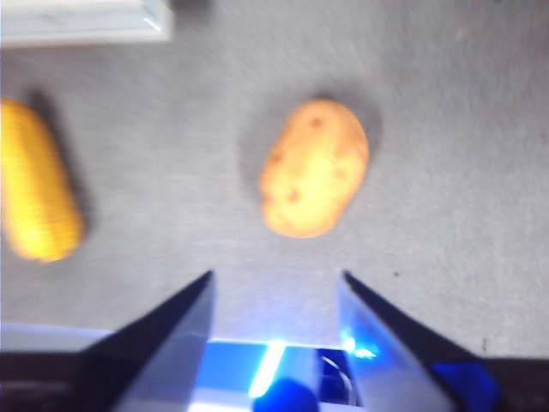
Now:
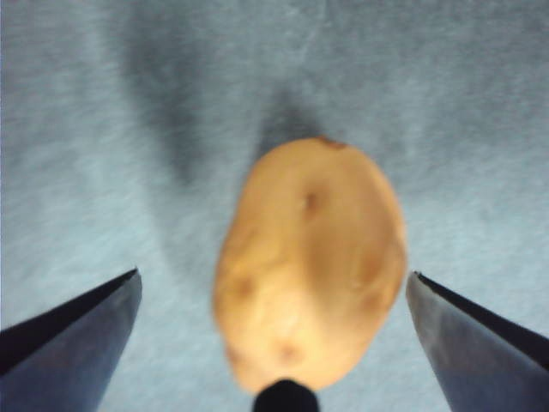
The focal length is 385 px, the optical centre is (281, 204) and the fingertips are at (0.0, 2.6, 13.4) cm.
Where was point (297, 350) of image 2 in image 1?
[298, 192]
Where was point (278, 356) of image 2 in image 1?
[288, 196]
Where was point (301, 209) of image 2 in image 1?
[311, 124]
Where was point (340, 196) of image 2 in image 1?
[330, 120]
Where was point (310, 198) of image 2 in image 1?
[316, 120]
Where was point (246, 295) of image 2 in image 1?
[278, 161]
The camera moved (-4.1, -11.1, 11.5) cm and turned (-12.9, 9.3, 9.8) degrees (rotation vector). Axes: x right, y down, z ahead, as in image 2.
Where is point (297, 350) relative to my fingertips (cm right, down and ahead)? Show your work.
Same point in image 1: (298, 192)
Lens distortion: small
Without the rotation = (298, 192) rotated by (12.9, -9.3, -9.8) degrees = (225, 106)
Disparity in y = 106 - 350 = -244 px
Pixels from centre = 106 - 204 = -98 px
Depth = (focal length * move down - pixels from centre * move ahead) / disparity = (385 * (-11.1) - (-98) * 11.5) / (-244) = (-4273.5 - (-1127)) / (-244) = -3146.5 / (-244) = 12.9 cm
Right of the camera = (x - centre x) * depth / focal length = (297 - 281) * 12.9 / 385 = 0.5 cm
Down from the camera = (y - centre y) * depth / focal length = (350 - 204) * 12.9 / 385 = 4.9 cm
From the fingertips = (right, down, depth) - fingertips = (0.5, 4.9, 12.9) - (0.0, 2.6, 13.4) = (0.5, 2.3, -0.5) cm
Between the fingers? no
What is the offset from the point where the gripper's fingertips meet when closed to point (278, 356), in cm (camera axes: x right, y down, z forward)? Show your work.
Same point in image 1: (288, 196)
Lens distortion: small
Without the rotation = (288, 196) rotated by (12.9, -9.3, -9.8) degrees = (215, 111)
Disparity in y = 111 - 356 = -245 px
Pixels from centre = 111 - 204 = -93 px
Depth = (focal length * move down - pixels from centre * move ahead) / disparity = (385 * (-11.1) - (-93) * 11.5) / (-245) = (-4273.5 - (-1069.5)) / (-245) = -3204 / (-245) = 13.1 cm
Right of the camera = (x - centre x) * depth / focal length = (278 - 281) * 13.1 / 385 = -0.1 cm
Down from the camera = (y - centre y) * depth / focal length = (356 - 204) * 13.1 / 385 = 5.2 cm
From the fingertips = (right, down, depth) - fingertips = (-0.1, 5.2, 13.1) - (0.0, 2.6, 13.4) = (-0.1, 2.6, -0.3) cm
Between the fingers? no
